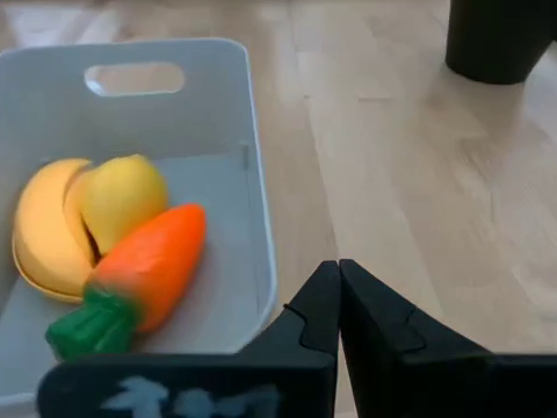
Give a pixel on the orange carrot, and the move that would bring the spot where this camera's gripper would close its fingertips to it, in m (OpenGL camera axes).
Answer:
(147, 273), offset (-0.075, -0.010, -0.064)

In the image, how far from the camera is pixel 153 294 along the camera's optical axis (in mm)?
172

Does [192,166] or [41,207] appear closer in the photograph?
[41,207]

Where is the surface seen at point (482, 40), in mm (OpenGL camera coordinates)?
(188, 155, -332)

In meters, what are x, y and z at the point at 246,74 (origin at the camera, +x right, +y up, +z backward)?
(-0.019, 0.082, -0.229)

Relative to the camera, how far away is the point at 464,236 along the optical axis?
0.227 m

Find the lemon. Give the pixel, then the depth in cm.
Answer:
(122, 199), 19.9 cm

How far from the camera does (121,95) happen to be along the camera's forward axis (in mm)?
242

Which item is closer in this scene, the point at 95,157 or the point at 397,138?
the point at 95,157

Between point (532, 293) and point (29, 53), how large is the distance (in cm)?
31.4

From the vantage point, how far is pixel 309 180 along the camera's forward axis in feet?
0.862

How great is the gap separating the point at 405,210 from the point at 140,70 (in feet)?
0.946

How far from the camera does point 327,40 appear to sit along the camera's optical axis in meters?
0.428

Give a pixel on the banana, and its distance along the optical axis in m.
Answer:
(43,226), 0.193 m

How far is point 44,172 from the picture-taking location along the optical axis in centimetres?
21.4

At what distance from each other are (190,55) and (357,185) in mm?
137

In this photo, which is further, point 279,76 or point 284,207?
point 279,76

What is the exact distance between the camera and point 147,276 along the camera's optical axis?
0.172 m

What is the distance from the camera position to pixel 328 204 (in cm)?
24.6

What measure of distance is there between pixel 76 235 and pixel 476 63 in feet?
1.201
